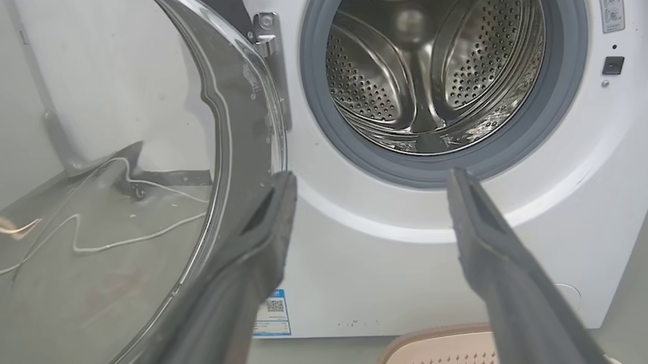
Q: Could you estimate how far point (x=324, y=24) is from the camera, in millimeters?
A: about 434 millimeters
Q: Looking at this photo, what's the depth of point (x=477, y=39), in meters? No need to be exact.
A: about 0.74 meters
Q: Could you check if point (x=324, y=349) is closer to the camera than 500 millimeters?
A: no
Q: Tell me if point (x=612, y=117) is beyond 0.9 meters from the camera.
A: no
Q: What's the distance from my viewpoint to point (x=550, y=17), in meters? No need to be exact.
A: about 0.41 meters
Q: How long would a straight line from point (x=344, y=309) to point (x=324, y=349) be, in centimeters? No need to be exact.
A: about 11 centimeters
